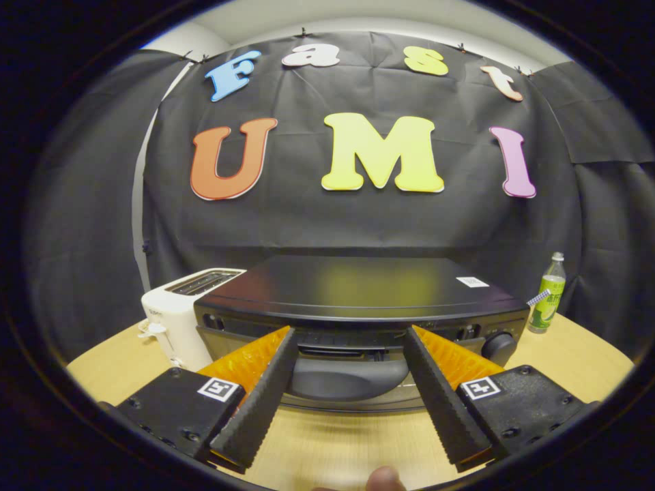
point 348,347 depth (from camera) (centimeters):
14.1
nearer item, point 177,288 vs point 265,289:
point 265,289
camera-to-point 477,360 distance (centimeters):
7.8
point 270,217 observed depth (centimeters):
55.7
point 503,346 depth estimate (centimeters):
11.9
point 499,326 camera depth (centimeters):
13.2
